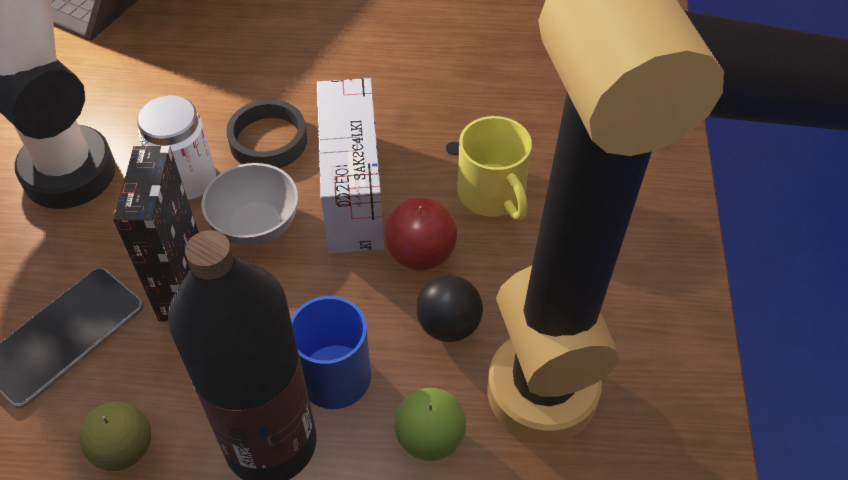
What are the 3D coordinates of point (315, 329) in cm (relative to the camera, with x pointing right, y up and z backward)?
(-10.5, -8.7, -89.6)

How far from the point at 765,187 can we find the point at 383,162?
1114mm

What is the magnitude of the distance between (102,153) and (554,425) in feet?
1.93

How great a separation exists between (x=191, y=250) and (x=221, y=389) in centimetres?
12.9

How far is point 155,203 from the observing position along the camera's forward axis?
82.5cm

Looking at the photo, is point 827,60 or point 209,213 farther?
point 209,213

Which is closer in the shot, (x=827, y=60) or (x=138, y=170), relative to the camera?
(x=827, y=60)

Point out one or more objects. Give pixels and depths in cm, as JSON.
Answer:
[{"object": "jar", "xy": [183, 139], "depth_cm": 97.4}]

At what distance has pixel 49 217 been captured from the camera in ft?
3.39

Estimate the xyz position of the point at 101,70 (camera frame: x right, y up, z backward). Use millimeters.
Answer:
(-410, 216, -1175)

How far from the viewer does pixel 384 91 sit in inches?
45.33

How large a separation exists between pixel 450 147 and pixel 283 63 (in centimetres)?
25.7

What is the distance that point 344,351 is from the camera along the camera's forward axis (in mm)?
927

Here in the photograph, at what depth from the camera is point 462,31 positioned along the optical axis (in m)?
1.22

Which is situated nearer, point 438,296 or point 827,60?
point 827,60

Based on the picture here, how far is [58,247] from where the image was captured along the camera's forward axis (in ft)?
3.31

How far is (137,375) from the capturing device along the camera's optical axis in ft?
3.01

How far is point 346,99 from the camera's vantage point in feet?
3.30
